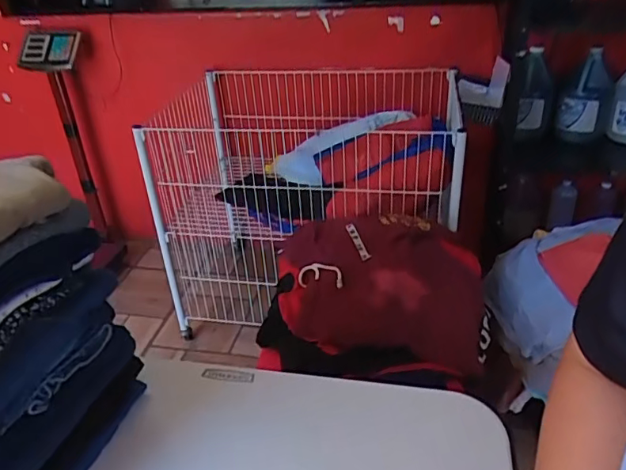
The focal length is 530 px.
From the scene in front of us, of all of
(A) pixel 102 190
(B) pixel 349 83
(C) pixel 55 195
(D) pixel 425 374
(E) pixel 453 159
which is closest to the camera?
(C) pixel 55 195

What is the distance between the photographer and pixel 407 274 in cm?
116.5

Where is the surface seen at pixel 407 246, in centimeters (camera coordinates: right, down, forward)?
(21.7, 2.6, 123.1)

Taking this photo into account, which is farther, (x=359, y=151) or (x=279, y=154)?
(x=279, y=154)

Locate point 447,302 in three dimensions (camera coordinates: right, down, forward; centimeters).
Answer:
(29.7, 14.9, 117.8)

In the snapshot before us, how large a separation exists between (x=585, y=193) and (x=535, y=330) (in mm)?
830

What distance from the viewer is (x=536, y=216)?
1.79 metres

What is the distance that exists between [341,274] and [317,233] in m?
0.19

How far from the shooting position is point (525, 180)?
170.0cm

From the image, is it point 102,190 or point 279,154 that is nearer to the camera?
point 279,154

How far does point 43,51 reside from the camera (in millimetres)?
1886

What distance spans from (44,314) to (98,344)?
85 millimetres

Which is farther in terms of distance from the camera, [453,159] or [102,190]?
[102,190]

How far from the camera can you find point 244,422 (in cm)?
71.1

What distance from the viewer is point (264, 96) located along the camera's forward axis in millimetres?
1888

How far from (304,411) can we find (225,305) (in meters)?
1.34

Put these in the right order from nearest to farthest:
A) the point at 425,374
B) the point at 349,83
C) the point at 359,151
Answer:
the point at 425,374
the point at 359,151
the point at 349,83

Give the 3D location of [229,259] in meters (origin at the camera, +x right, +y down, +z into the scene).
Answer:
(-0.326, 0.095, 2.100)

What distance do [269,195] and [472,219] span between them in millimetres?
573

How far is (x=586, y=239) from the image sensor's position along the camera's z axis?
127.0cm

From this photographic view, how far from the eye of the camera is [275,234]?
5.135 ft

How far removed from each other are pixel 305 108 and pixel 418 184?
700 millimetres

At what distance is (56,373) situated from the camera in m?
0.56
